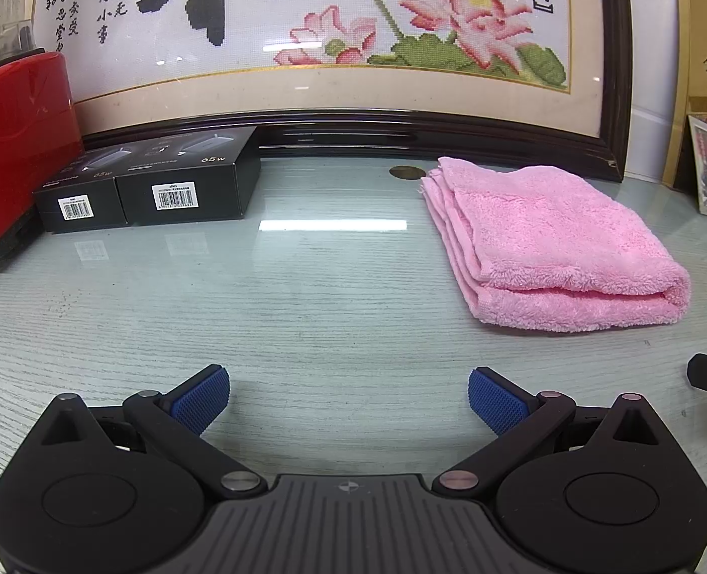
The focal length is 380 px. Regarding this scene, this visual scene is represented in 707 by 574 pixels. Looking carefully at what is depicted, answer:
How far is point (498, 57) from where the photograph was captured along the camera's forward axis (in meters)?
0.329

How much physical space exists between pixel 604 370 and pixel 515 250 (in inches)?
3.49

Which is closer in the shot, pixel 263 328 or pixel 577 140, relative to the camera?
pixel 263 328

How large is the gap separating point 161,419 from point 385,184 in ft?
0.966

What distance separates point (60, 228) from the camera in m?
0.266

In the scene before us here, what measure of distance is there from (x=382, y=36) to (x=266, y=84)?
132mm

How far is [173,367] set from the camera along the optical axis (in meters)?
0.170

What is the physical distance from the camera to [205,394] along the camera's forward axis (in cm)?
11.5

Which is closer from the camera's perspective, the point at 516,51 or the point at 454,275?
the point at 454,275

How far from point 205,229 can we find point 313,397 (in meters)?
0.171

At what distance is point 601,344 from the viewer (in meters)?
0.184

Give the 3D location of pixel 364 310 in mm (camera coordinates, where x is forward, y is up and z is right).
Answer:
(207, -13, 6)

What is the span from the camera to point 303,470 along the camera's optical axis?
5.30 inches

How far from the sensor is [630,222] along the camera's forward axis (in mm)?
227

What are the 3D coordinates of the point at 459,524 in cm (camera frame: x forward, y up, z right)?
(4.9, -3.8, 1.7)

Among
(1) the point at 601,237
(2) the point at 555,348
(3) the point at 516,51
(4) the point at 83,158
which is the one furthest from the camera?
(3) the point at 516,51

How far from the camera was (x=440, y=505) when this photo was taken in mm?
54

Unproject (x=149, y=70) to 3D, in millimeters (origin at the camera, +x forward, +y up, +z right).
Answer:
(334, 250, -236)

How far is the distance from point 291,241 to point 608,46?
43.3cm

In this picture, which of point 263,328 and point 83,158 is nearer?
point 263,328

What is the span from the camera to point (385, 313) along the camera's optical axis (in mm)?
205

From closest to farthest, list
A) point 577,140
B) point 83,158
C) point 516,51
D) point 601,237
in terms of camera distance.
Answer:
1. point 601,237
2. point 83,158
3. point 516,51
4. point 577,140

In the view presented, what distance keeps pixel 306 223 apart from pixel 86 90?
0.367 m
